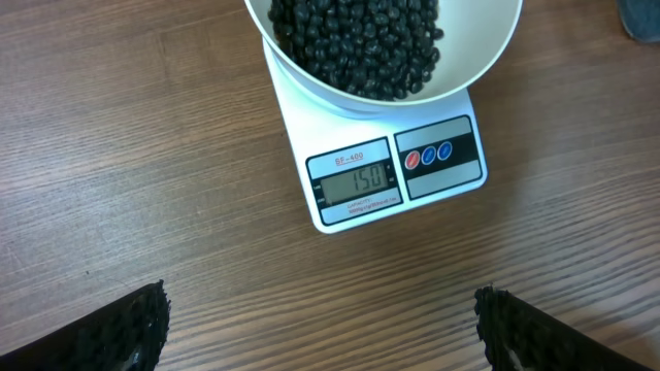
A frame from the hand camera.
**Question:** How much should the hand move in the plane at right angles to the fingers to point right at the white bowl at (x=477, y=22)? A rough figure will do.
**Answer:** right 10 cm and up 7 cm

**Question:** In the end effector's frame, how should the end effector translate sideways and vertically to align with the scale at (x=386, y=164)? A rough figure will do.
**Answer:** right 4 cm and down 3 cm

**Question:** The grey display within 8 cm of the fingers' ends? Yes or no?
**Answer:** no

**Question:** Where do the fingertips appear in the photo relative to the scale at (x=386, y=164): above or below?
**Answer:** below

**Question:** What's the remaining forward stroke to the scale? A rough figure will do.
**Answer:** 18 cm

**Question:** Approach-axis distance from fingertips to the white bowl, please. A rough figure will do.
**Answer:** 18 cm

